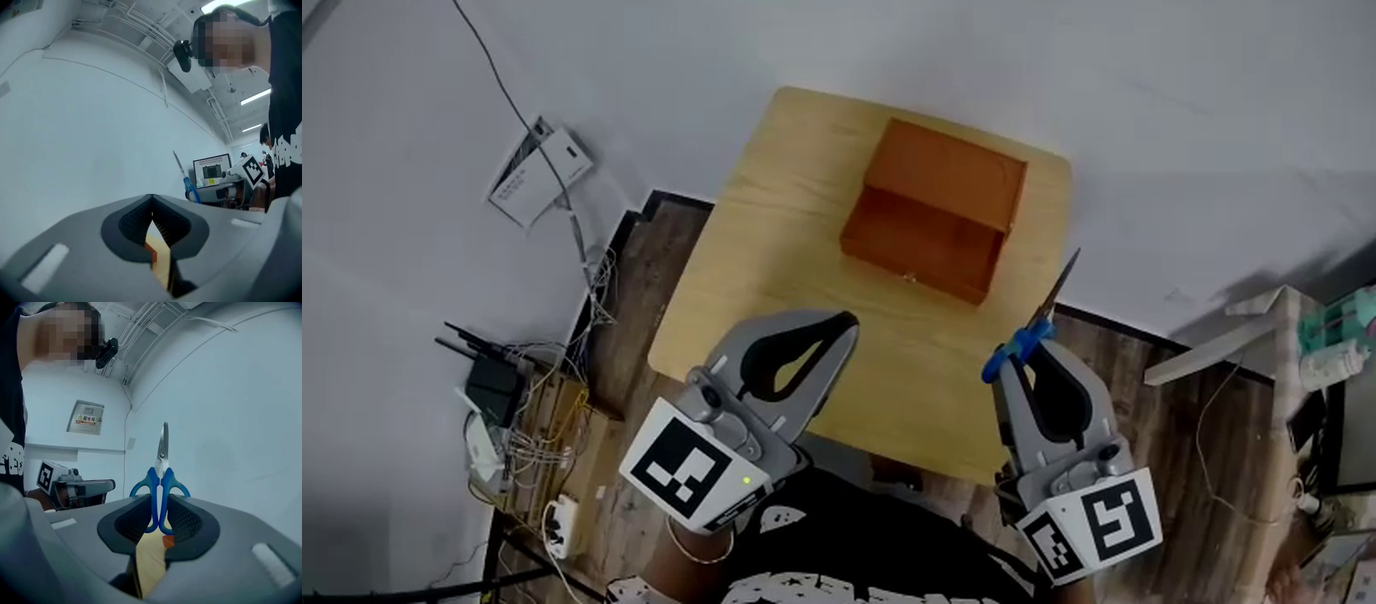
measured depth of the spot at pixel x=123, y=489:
4.0 ft
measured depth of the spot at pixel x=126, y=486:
4.1 ft
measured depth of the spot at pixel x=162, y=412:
2.9 ft
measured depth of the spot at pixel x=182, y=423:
2.2 ft
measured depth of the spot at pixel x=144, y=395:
4.0 ft
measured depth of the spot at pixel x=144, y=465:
3.6 ft
